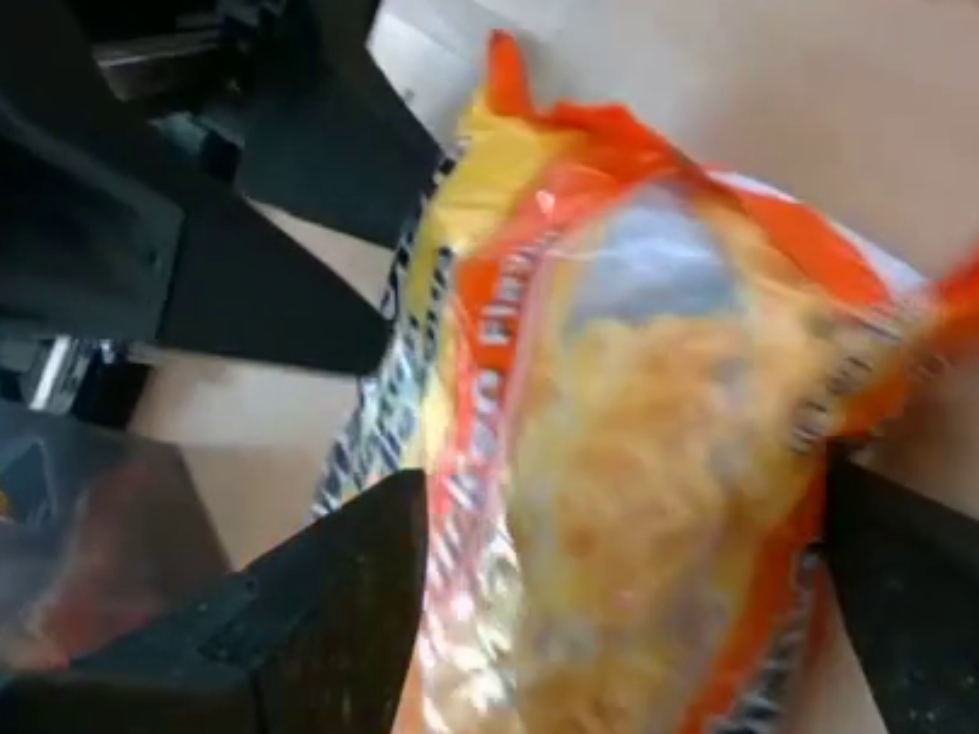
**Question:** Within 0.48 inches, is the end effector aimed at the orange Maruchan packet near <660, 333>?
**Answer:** No

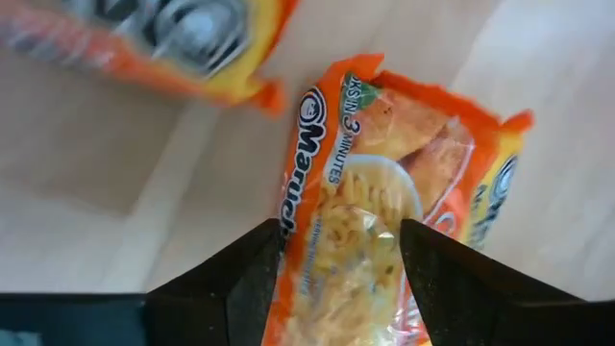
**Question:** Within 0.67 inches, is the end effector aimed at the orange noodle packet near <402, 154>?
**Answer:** No

